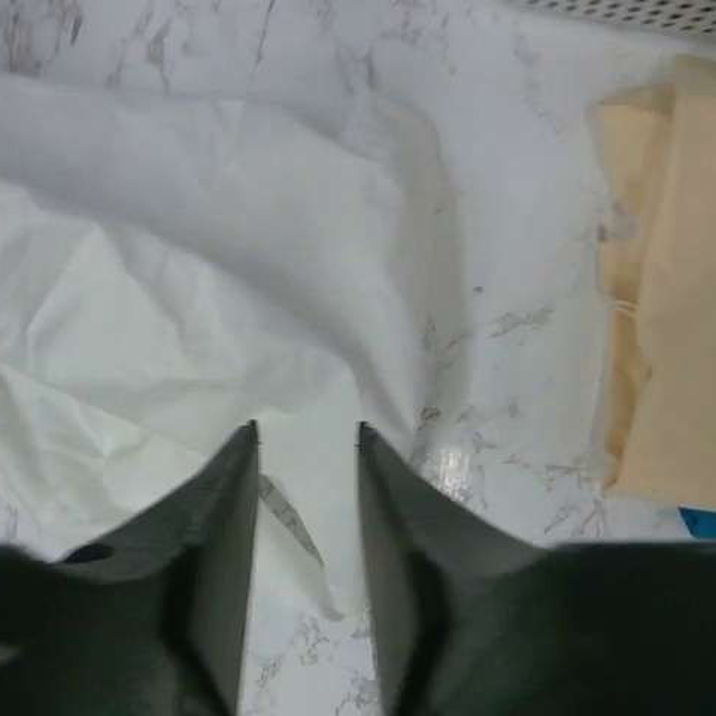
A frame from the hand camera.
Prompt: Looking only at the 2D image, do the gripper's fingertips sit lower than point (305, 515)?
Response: no

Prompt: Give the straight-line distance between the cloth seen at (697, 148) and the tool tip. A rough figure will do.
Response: 279 mm

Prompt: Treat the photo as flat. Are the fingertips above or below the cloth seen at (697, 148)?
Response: below

